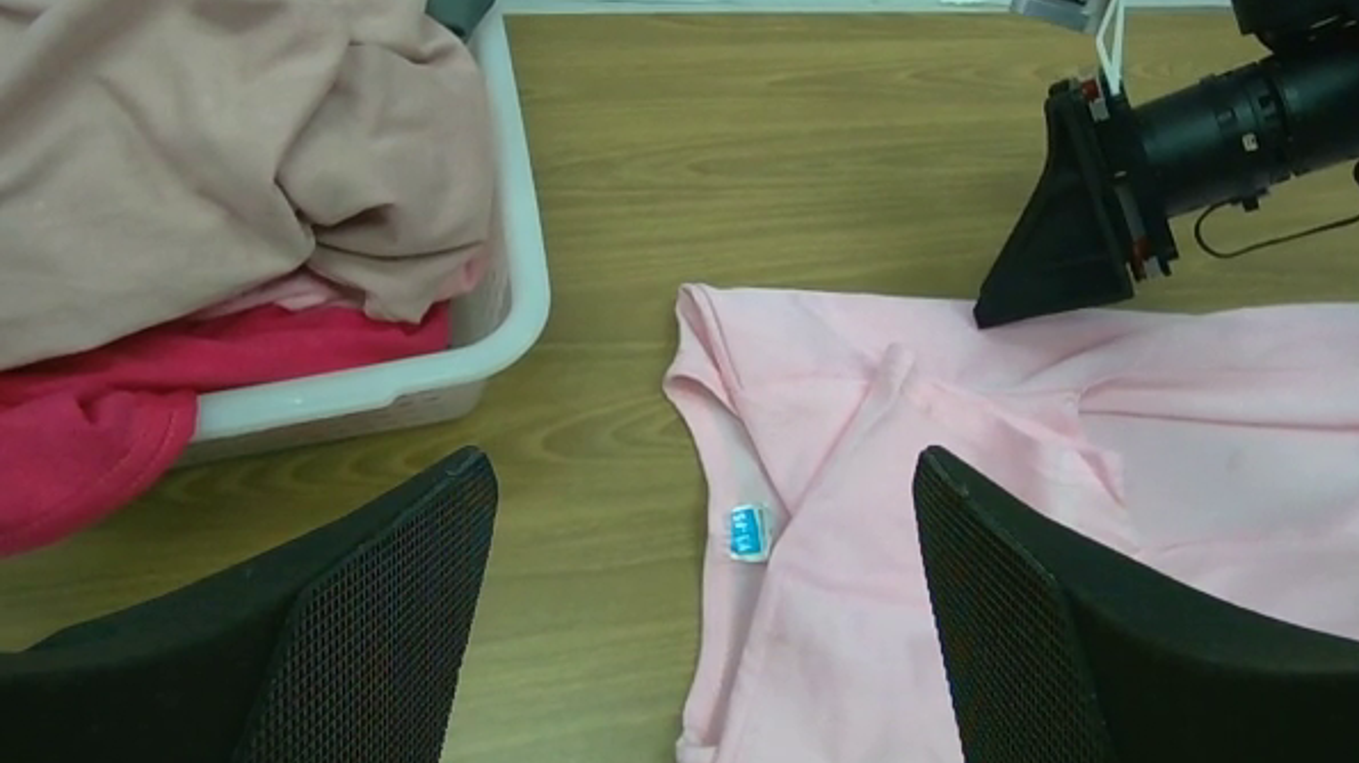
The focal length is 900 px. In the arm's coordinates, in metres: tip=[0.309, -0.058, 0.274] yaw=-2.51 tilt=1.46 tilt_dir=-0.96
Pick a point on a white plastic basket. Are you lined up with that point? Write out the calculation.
White plastic basket: pixel (499, 320)
Spot straight below the gripper: (645, 752)
Gap right in the image ≈ -0.069 m
Gap up in the image ≈ 0.142 m
Image right, in the arm's axes = (cos(yaw), sin(yaw)) = (cos(-2.51), sin(-2.51)) = (-0.807, -0.590)
Image up, in the arm's axes = (-sin(yaw), cos(yaw)) = (0.590, -0.807)
Move = gap right × image right + gap up × image up = -0.069 × (-0.807, -0.590) + 0.142 × (0.590, -0.807) = (0.139, -0.074) m
Goal = tip + move = (0.309, -0.058) + (0.139, -0.074) = (0.448, -0.132) m
Length of the move = √(0.139² + (-0.074)²) = 0.157 m
Lined up (within 0.02 m)? 0.157 ≥ 0.02, so no
